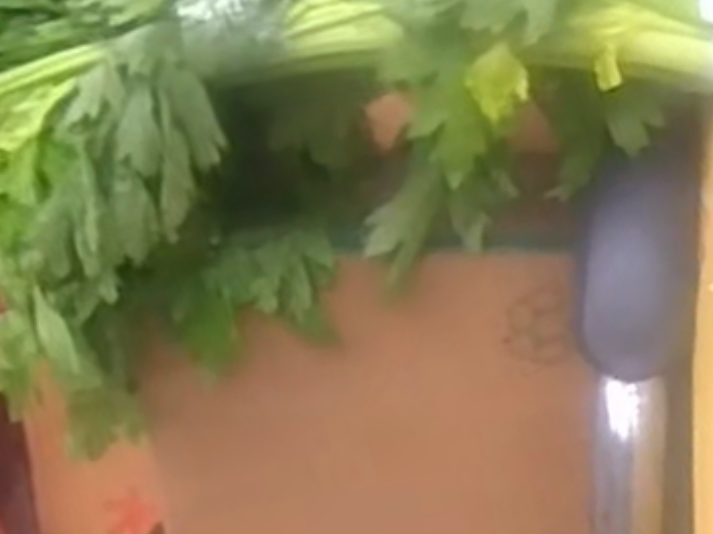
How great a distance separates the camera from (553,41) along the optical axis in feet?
1.623

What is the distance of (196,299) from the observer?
0.621 meters

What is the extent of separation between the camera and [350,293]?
62.6 centimetres

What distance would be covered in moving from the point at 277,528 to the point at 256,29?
28.6cm

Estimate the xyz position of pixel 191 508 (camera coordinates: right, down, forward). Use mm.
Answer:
(-74, 113, 695)

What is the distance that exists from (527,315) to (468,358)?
36mm

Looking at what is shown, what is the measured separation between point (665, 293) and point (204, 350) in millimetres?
209

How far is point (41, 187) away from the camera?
0.555 metres

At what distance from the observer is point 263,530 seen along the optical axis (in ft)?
2.326

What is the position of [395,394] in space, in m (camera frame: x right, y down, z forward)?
(0.018, 0.059, 0.664)

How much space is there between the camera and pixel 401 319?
635mm

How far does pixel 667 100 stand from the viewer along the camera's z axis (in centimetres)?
54.7

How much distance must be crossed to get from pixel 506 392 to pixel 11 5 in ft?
0.863

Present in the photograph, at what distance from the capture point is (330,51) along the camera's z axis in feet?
1.679

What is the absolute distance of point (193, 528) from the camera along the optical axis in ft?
2.304

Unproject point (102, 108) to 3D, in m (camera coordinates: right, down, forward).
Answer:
(-0.086, -0.055, 0.528)

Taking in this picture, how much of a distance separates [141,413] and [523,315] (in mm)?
172
